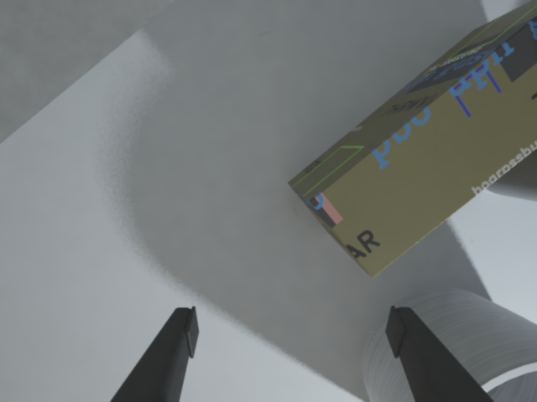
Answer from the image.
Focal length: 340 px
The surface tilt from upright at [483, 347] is 1 degree.
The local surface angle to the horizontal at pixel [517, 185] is 90 degrees.
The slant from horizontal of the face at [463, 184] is 0 degrees.
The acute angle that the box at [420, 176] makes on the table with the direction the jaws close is 39 degrees.
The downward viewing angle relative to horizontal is 80 degrees.
